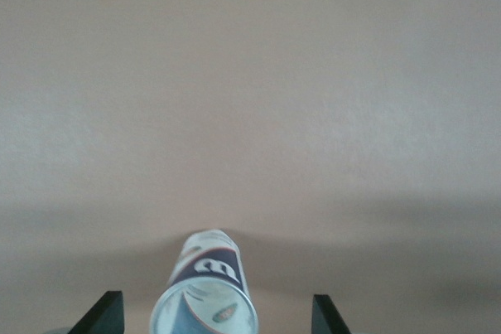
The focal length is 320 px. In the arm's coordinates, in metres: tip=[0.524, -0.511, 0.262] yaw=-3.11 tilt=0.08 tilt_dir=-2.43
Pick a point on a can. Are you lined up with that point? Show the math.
Can: at (204, 324)
Spot straight below the gripper: (219, 260)
Offset right in the image ≈ -0.014 m
Offset up in the image ≈ -0.049 m
Image right, in the arm's axes = (cos(yaw), sin(yaw)) = (cos(-3.11), sin(-3.11)) = (-1.000, -0.032)
Image up, in the arm's axes = (-sin(yaw), cos(yaw)) = (0.032, -1.000)
Move = offset right × image right + offset up × image up = -0.014 × (-1.000, -0.032) + (-0.049) × (0.032, -1.000) = (0.012, 0.049) m
Goal = tip + move = (0.524, -0.511) + (0.012, 0.049) = (0.536, -0.462) m
Distance to move = √(0.012² + 0.049²) = 0.050 m
Lined up (within 0.02 m)? 0.050 ≥ 0.02, so no
